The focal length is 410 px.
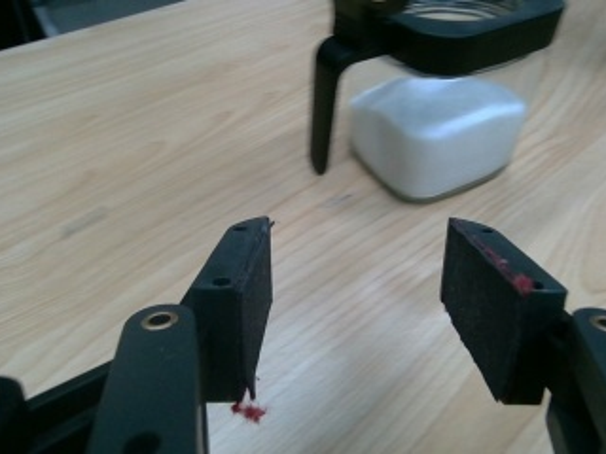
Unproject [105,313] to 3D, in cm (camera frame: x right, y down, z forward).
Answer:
(-8.0, 3.5, 16.9)

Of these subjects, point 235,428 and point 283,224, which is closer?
point 235,428

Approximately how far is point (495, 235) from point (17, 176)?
25.4 cm

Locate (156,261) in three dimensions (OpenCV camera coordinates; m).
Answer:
(-0.065, 0.016, 0.186)

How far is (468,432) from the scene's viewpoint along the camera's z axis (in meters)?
0.126

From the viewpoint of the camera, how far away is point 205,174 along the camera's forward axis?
0.228 m

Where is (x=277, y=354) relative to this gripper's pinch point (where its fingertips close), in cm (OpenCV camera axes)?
(-2.3, 3.9, 3.7)

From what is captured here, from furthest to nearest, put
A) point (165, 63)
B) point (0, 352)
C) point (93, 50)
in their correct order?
1. point (93, 50)
2. point (165, 63)
3. point (0, 352)

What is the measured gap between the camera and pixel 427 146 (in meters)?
0.177

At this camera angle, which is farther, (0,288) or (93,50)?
(93,50)

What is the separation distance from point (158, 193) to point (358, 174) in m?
0.107

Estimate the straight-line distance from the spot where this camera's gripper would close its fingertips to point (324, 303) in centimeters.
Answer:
5.6

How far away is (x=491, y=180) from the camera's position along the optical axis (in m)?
0.209

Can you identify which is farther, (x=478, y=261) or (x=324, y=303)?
(x=324, y=303)

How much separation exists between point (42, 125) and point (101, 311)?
0.568 ft

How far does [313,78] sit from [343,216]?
65 mm

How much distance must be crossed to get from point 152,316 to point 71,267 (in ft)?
0.463

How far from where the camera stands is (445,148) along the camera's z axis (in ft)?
0.585

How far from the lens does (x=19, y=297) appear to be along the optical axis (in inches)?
6.97

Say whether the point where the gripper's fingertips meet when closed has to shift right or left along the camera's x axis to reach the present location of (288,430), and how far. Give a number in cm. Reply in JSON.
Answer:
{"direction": "left", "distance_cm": 1.8}

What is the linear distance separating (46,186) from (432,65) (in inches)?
8.21

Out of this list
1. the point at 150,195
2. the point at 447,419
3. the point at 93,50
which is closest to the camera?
the point at 447,419

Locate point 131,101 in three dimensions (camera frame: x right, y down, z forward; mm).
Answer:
(-120, -89, 294)

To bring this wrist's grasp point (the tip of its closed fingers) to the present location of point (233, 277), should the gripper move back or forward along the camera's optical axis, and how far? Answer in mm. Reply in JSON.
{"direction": "back", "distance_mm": 39}

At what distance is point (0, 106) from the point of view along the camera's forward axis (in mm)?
298

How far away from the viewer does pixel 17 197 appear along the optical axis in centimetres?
22.4

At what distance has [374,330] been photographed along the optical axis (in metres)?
0.154
